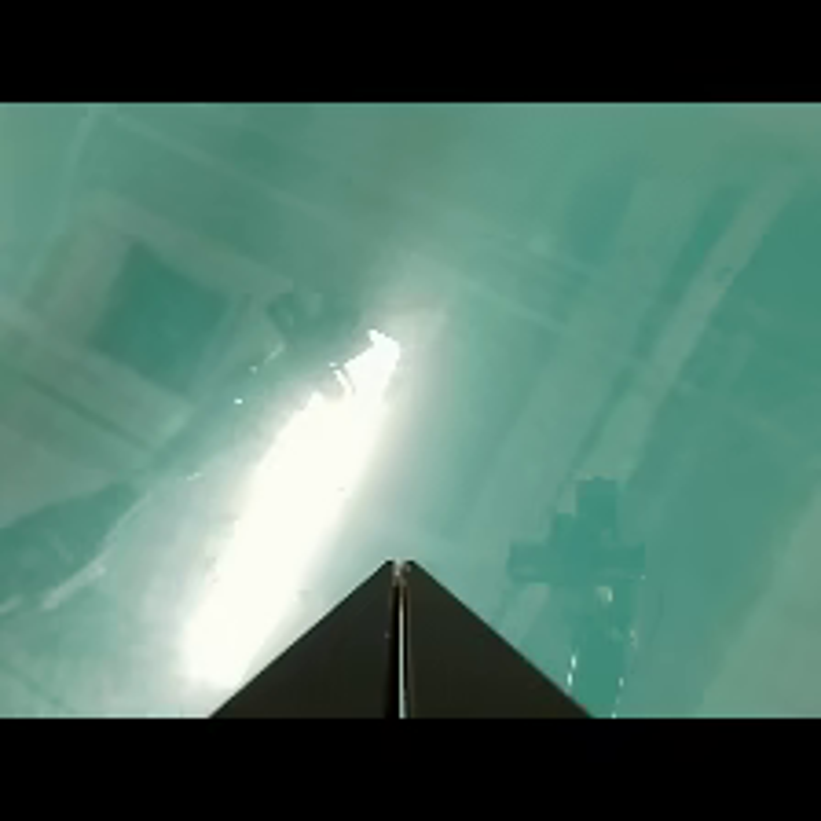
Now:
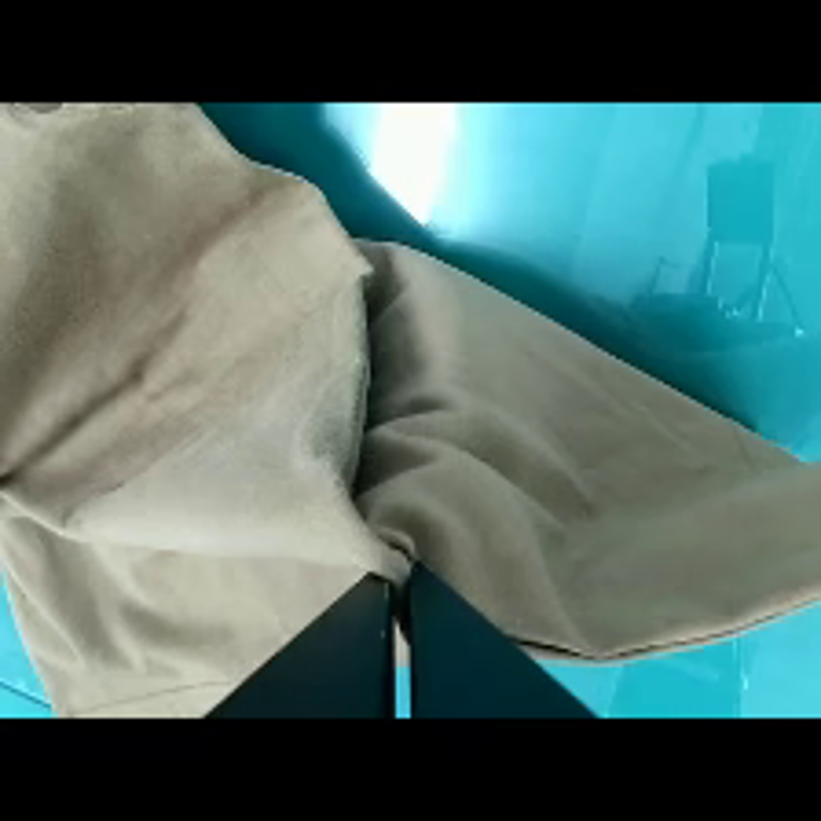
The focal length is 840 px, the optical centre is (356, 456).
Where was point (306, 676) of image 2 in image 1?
on the gripper
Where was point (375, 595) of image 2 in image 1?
on the gripper
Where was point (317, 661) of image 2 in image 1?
on the gripper
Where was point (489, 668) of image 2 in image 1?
on the gripper
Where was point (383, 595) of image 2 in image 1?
on the gripper
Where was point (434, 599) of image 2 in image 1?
on the gripper
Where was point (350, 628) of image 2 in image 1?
on the gripper
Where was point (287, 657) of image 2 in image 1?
on the gripper
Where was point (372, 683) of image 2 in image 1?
on the gripper
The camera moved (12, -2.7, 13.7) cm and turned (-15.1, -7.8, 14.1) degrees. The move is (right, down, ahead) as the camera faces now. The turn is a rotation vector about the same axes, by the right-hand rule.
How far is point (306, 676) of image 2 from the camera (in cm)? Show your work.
Match in image 1: it moves with the camera, so can't triangulate
Estimated depth ≈ 11.5 cm
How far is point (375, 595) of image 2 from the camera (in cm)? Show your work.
Match in image 1: it moves with the camera, so can't triangulate
Estimated depth ≈ 14.6 cm
